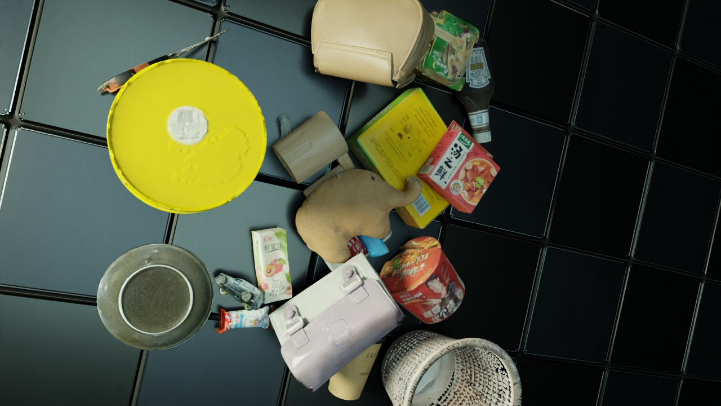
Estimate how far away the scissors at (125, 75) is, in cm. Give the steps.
Edges: (99, 92), (225, 29)
True size parallel to the image plane: about 21.0 cm
Apparent size = sqrt((225 - 99)^2 + (92 - 29)^2) = 141 px
Focal length: about 520 px
Distance = focal length * true size / apparent size = 520 * 21.0 / 141 = 77.4 cm
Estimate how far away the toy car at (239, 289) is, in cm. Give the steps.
Edges: (216, 276), (261, 305)
True size parallel to the image plane: about 9.0 cm
Apparent size = sqrt((261 - 216)^2 + (305 - 276)^2) = 54 px
Distance = focal length * true size / apparent size = 520 * 9.0 / 54 = 86.7 cm
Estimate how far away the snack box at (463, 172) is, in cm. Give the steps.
Edges: (478, 142), (442, 197)
True size parallel to the image plane: about 11.7 cm
Apparent size = sqrt((478 - 442)^2 + (197 - 142)^2) = 66 px
Distance = focal length * true size / apparent size = 520 * 11.7 / 66 = 92.2 cm
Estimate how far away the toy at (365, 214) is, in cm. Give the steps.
Edges: (308, 247), (416, 178)
True size parallel to the image plane: about 21.9 cm
Apparent size = sqrt((416 - 308)^2 + (247 - 178)^2) = 128 px
Distance = focal length * true size / apparent size = 520 * 21.9 / 128 = 89.0 cm
